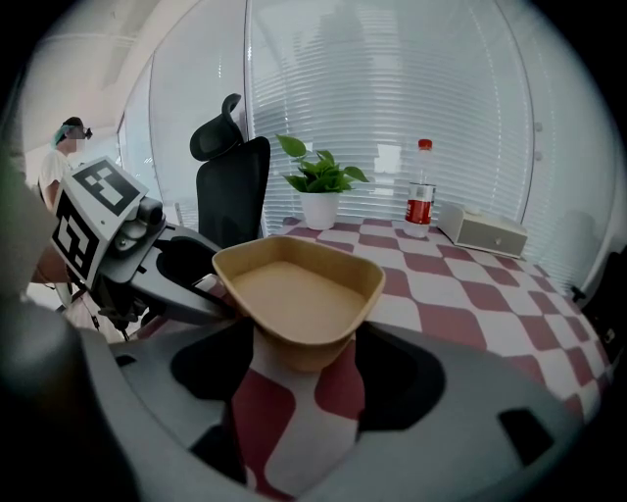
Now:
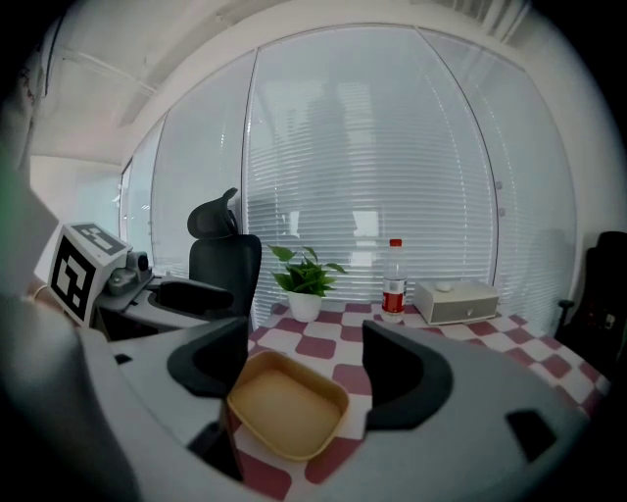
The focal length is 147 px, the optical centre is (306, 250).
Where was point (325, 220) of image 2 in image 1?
[343, 125]
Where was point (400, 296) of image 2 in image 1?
[427, 205]
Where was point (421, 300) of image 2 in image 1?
[447, 221]
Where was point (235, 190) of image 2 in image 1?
[237, 98]
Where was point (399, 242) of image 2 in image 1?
[428, 145]
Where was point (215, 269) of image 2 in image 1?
[222, 185]
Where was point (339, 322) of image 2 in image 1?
[357, 230]
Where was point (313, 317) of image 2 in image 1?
[329, 224]
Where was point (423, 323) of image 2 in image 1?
[449, 242]
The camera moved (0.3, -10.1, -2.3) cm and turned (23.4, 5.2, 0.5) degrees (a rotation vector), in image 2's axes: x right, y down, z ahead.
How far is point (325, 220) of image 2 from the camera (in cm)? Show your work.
Same point in image 1: (343, 125)
Lens distortion: too large to triangulate
Depth by eye ≈ 54.3 cm
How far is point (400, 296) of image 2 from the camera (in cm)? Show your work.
Same point in image 1: (427, 205)
Lens distortion: too large to triangulate
Depth by eye ≈ 33.4 cm
